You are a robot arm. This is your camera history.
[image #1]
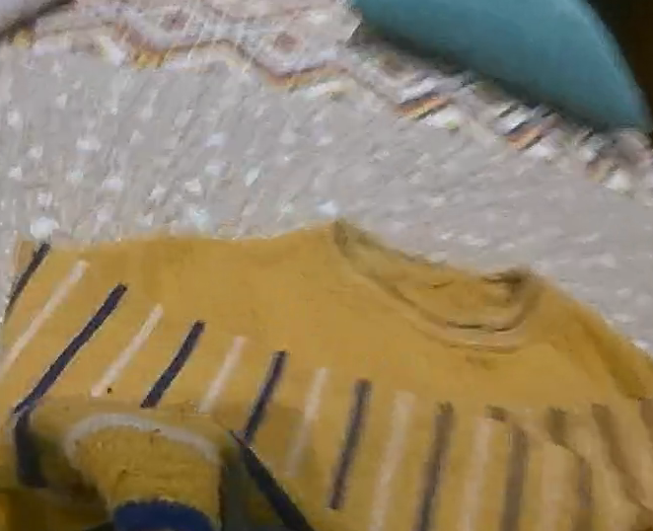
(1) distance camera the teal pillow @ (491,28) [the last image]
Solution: 0.688 meters
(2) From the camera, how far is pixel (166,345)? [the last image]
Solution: 0.257 meters
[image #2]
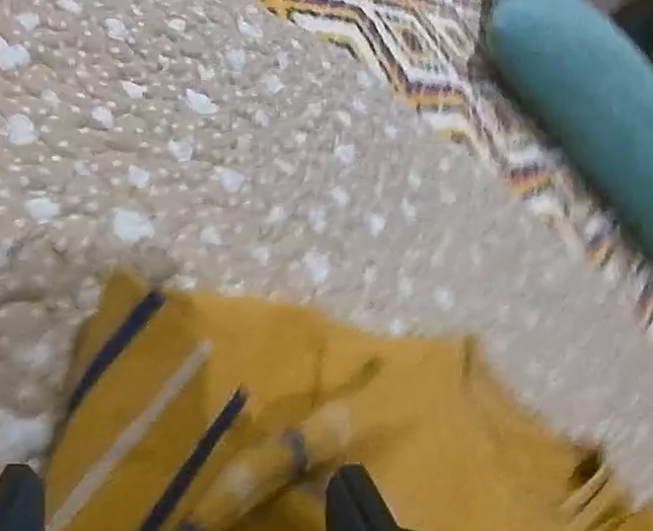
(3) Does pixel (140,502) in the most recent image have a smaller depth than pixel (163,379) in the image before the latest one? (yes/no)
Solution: yes
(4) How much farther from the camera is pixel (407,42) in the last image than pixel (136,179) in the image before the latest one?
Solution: 0.174 meters
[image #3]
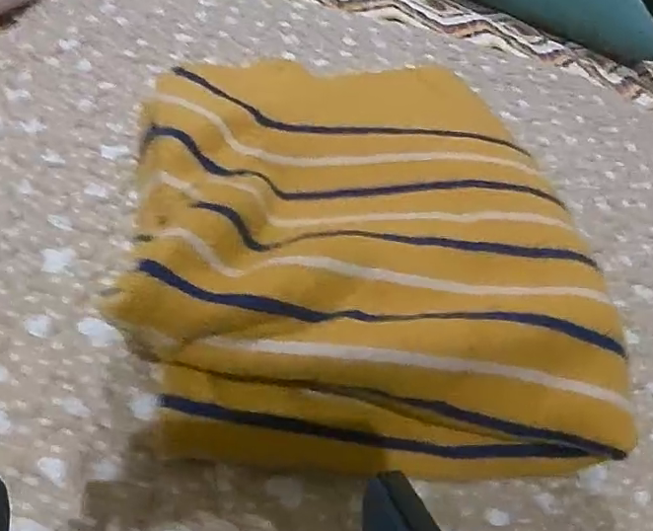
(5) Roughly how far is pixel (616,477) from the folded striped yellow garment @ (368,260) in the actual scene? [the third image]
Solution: 0.158 meters
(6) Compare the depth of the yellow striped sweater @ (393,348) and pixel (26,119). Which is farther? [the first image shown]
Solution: pixel (26,119)
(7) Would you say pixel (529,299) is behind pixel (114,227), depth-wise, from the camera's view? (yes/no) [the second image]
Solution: yes
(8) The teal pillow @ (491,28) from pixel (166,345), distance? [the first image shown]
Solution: 0.608 meters
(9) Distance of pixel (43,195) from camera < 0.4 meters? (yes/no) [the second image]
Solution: yes
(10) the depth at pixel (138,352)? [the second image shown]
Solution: 0.172 meters
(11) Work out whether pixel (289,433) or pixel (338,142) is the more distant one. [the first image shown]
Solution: pixel (338,142)
